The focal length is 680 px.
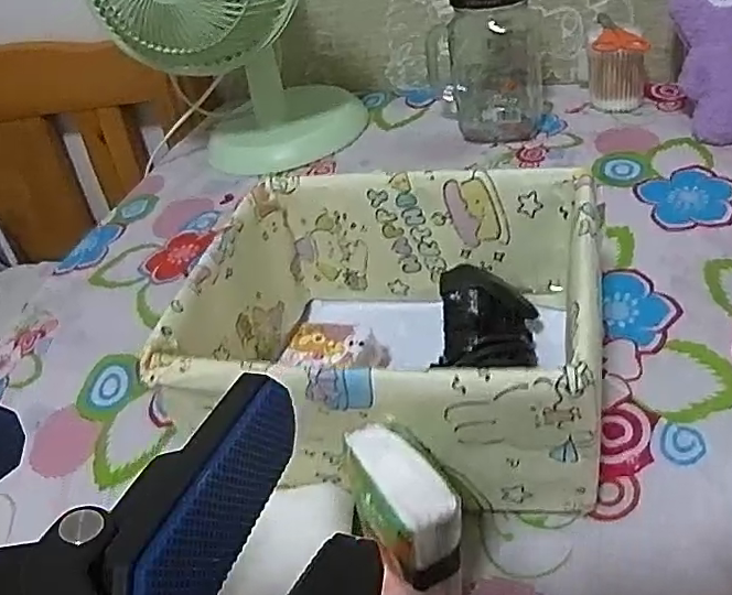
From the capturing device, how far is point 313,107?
0.692m

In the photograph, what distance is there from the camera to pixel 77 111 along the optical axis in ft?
2.900

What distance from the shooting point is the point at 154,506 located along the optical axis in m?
0.089

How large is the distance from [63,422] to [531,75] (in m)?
0.474

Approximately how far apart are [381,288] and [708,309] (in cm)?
20.1

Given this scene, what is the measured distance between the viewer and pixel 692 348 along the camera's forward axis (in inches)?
13.88

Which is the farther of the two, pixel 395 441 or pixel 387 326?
pixel 387 326

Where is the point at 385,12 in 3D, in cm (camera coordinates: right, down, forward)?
(1.1, -30.6, 69.6)

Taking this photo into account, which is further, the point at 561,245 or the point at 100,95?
the point at 100,95

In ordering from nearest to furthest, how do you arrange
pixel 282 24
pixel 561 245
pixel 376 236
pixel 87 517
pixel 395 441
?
pixel 87 517 → pixel 395 441 → pixel 561 245 → pixel 376 236 → pixel 282 24

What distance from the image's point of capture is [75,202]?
39.54 inches

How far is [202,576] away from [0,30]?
103.4 centimetres

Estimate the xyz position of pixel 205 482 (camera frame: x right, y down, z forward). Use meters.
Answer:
(-0.024, 0.026, 0.093)

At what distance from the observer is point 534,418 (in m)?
0.252

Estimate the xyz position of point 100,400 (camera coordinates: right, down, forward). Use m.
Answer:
(-0.183, 0.073, 0.435)

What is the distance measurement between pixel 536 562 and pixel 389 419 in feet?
0.314

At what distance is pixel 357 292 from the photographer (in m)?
0.429

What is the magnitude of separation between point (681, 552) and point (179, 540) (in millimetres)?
253

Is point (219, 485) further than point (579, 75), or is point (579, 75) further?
point (579, 75)

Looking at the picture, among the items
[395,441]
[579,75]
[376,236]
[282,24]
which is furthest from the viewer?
[579,75]

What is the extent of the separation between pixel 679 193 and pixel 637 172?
0.046m

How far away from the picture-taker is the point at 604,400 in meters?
0.346

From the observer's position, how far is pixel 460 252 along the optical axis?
1.272 ft
